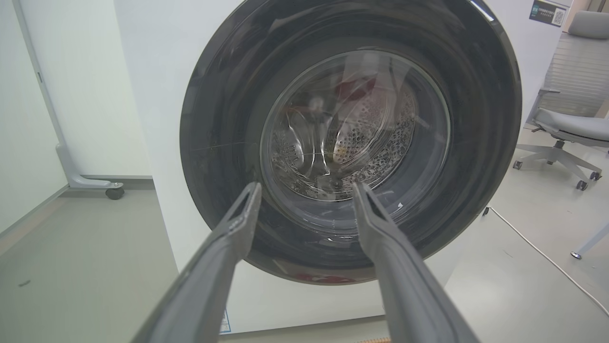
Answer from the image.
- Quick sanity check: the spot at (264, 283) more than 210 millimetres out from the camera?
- Yep
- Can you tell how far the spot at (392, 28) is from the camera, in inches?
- Roughly 9.9 inches.
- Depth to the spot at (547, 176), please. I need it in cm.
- Approximately 132.6 centimetres.
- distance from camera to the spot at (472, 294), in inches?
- Its depth is about 24.9 inches.
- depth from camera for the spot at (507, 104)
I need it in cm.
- It's 29.6 centimetres away.
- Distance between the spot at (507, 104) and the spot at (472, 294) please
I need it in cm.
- The distance is about 59.5 centimetres.
